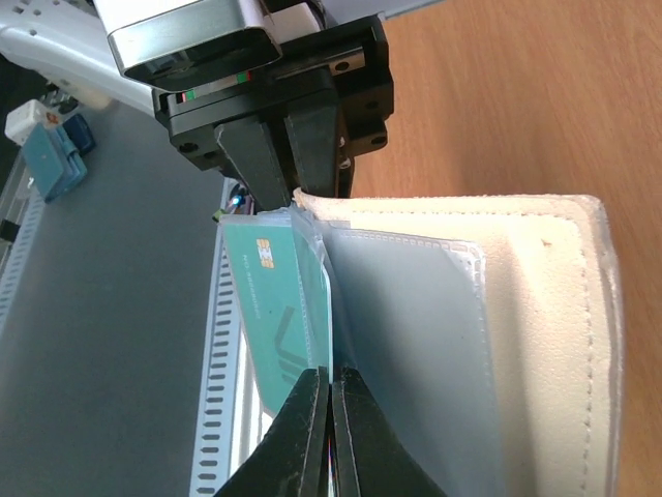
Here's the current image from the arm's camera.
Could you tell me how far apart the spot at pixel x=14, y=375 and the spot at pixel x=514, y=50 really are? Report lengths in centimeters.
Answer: 71.3
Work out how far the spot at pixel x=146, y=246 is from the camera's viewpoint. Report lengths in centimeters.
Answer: 51.6
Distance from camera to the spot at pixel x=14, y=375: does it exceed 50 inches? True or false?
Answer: False
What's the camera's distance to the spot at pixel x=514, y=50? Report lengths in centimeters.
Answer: 44.5
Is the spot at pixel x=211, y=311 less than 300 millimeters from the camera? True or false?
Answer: False
